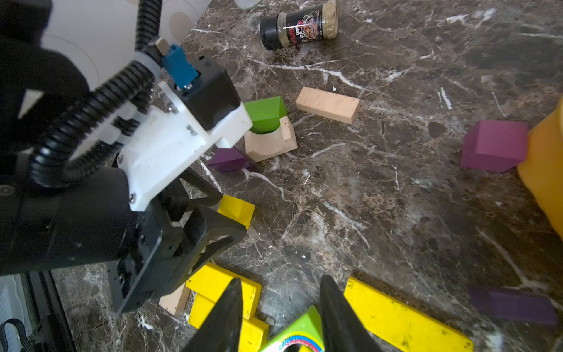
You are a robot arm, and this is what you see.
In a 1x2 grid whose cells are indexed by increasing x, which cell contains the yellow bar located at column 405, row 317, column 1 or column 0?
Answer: column 1
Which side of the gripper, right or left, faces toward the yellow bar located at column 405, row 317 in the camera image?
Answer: right
